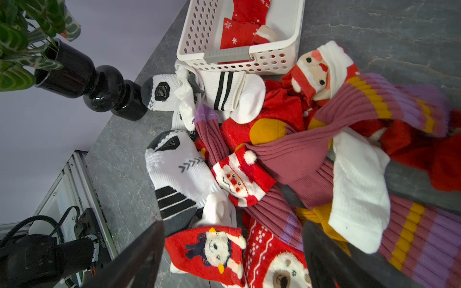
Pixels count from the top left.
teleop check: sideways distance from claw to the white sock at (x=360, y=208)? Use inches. Roughly 6 inches right.
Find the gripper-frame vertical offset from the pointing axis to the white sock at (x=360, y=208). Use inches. Shift 2 inches down.
